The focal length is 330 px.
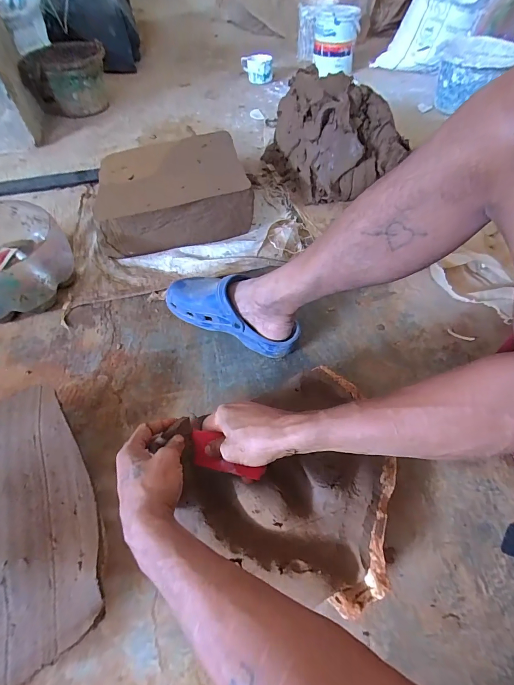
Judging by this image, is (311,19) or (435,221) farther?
(311,19)

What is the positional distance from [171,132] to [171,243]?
23.21 inches

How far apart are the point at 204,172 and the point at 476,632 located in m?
0.87

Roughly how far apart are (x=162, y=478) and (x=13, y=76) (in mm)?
1403

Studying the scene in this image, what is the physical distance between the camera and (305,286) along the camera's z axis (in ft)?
1.52

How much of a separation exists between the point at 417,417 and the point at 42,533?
1.469ft

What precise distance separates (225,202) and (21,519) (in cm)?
62.1

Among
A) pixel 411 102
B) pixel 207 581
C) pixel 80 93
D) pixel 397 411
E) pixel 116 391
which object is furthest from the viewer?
pixel 411 102

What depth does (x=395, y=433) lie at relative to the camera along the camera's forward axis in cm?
31.7

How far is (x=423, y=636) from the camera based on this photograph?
0.38 m

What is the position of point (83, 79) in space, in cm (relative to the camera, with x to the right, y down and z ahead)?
(-58.0, -88.1, 110.1)

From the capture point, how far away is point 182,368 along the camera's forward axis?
23.17 inches

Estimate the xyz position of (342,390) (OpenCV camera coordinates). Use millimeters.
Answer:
(126, 71, 483)

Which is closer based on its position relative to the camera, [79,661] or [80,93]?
[79,661]

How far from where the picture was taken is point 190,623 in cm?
24.6

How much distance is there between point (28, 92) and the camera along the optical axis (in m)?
1.12

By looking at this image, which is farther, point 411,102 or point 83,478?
point 411,102

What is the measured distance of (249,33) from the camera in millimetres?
1752

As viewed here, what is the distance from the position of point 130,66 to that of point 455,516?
2011mm

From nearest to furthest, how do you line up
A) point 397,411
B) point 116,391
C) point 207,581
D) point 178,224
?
point 207,581, point 397,411, point 116,391, point 178,224

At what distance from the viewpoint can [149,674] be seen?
37.0cm

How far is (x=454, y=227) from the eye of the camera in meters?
0.32

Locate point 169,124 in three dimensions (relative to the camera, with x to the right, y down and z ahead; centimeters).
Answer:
(-28.9, -72.1, 108.3)
